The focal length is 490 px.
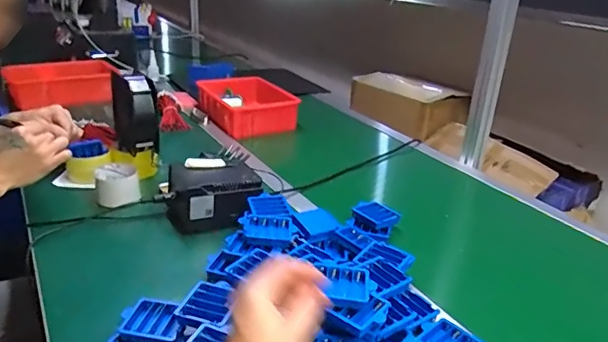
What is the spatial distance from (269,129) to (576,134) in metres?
0.946

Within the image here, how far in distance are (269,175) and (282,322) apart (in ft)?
1.979

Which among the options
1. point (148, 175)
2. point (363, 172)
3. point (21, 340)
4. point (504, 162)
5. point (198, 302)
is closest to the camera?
point (198, 302)

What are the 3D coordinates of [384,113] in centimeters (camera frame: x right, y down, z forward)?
(32.4, -23.4, 199.6)

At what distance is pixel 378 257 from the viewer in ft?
2.272

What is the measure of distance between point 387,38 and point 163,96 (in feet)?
4.570

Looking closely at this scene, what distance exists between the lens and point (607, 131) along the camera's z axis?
1463 millimetres

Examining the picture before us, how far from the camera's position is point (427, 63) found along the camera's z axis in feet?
7.867

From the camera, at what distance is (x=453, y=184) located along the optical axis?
1.284 metres

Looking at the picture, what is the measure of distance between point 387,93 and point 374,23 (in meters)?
0.630

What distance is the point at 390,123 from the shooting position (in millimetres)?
1981

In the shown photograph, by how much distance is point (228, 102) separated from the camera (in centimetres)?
132.4

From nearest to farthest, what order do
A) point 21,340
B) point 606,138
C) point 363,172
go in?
point 21,340
point 606,138
point 363,172

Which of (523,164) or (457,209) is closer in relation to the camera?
(457,209)

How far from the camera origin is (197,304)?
61.3 centimetres

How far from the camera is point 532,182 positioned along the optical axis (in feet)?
5.052

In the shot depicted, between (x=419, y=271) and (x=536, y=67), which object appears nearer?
(x=419, y=271)

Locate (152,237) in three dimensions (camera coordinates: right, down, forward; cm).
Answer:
(-26.0, 11.4, 84.3)

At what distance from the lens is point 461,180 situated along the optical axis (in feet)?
4.116

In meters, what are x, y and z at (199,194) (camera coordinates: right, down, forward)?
(-0.172, 0.038, 0.813)

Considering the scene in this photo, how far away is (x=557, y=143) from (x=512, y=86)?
22.9cm

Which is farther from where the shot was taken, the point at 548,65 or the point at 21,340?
the point at 548,65

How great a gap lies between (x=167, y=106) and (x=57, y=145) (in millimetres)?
533
